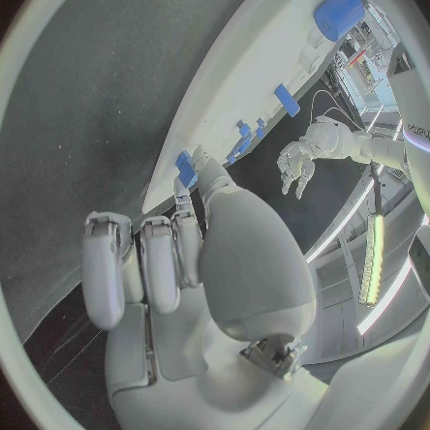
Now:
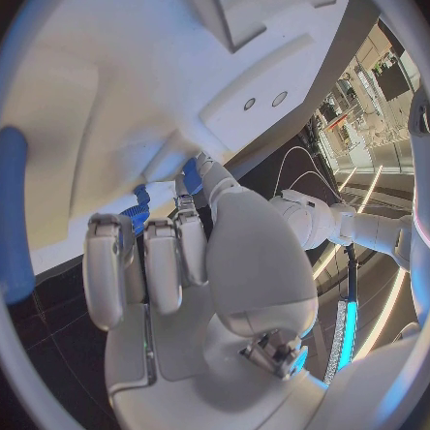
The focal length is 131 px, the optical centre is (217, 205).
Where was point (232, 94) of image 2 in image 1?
[297, 76]
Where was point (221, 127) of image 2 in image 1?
[290, 88]
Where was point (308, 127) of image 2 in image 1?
[328, 71]
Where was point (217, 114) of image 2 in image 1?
[292, 84]
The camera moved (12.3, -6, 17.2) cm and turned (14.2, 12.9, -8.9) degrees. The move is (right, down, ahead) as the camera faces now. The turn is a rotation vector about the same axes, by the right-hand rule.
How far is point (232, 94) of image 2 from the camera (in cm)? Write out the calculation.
Match in image 1: (297, 76)
Lens distortion: too large to triangulate
Depth ≈ 8.5 cm
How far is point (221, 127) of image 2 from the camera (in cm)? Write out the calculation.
Match in image 1: (290, 88)
Lens distortion: too large to triangulate
Depth ≈ 11.5 cm
